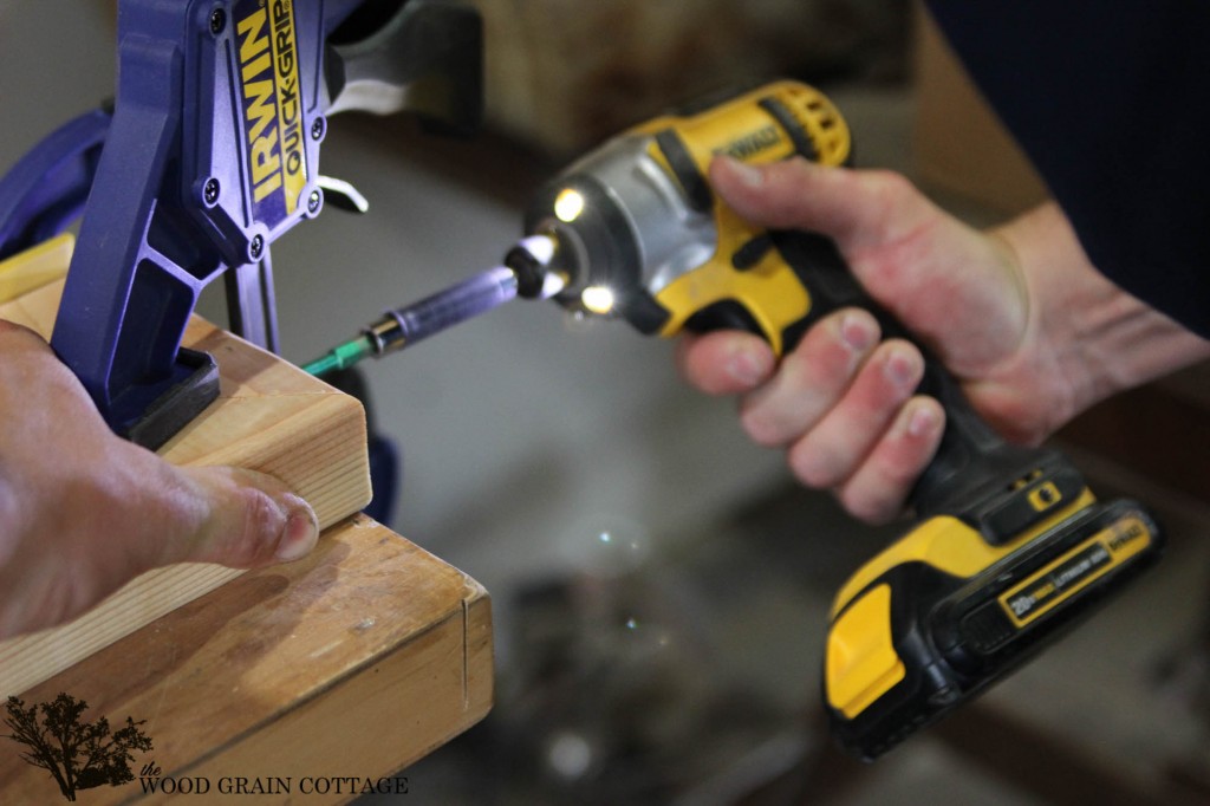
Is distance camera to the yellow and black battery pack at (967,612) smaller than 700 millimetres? Yes
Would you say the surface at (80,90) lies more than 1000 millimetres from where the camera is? No
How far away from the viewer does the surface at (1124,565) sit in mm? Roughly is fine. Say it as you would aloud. Five hundred twelve millimetres
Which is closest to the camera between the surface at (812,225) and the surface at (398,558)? The surface at (398,558)
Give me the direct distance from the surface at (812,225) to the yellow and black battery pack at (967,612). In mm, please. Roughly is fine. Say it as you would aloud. One hundred fifty-four millimetres
